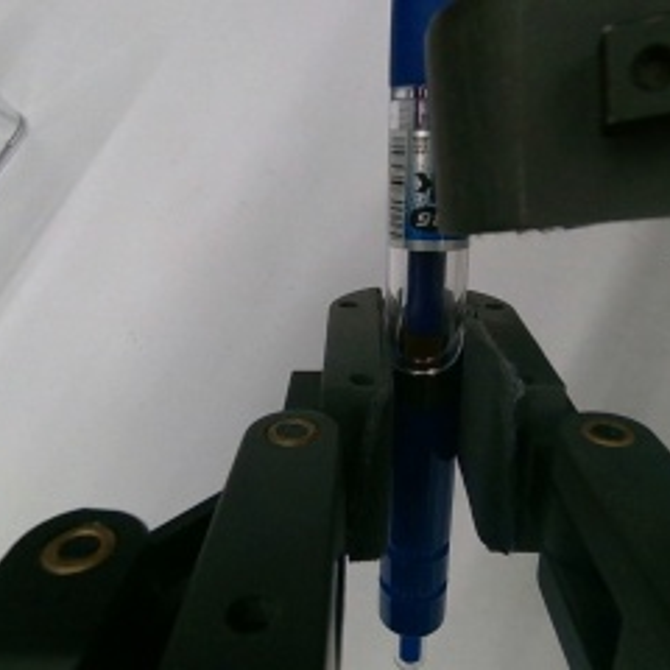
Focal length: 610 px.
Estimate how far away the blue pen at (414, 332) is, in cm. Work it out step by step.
True size ≈ 1.2 cm
Edges: (388, 332), (461, 334)
Size in pixels = √((461 - 388)² + (334 - 332)²) = 73 px
Distance from the camera = focal length × true size / size in pixels = 610 × 1.2 / 73 = 10.0 cm
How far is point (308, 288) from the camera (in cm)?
22.2
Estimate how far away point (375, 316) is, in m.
0.11
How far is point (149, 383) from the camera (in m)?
0.22
